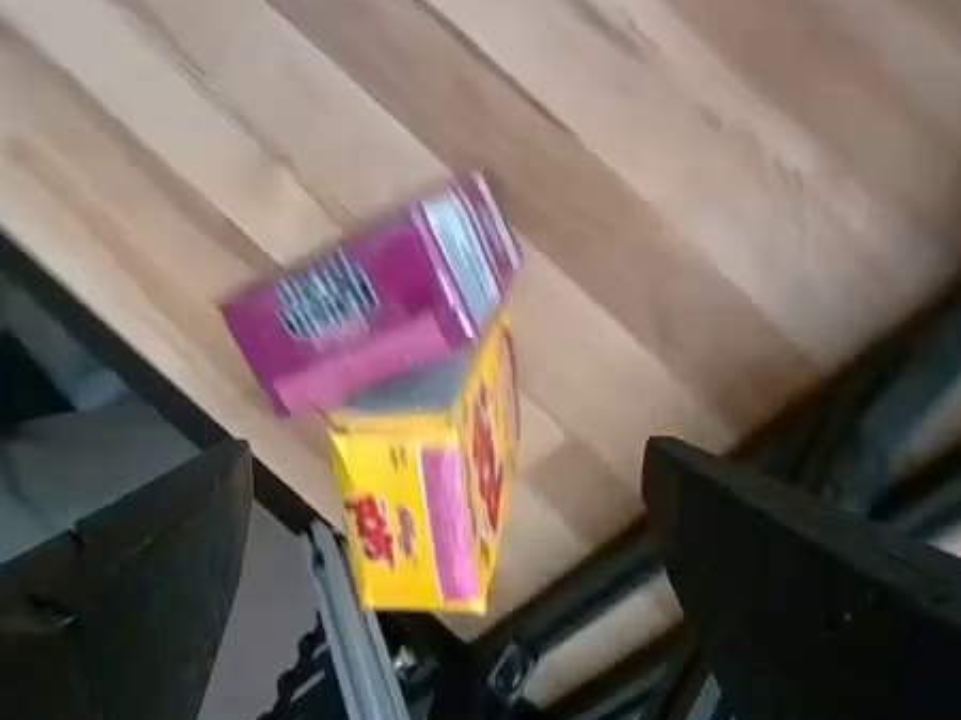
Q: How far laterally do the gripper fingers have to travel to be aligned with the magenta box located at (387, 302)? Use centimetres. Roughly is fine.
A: Left by 1 centimetre.
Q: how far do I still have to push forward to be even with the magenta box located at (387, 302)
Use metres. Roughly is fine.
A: 0.09 metres.
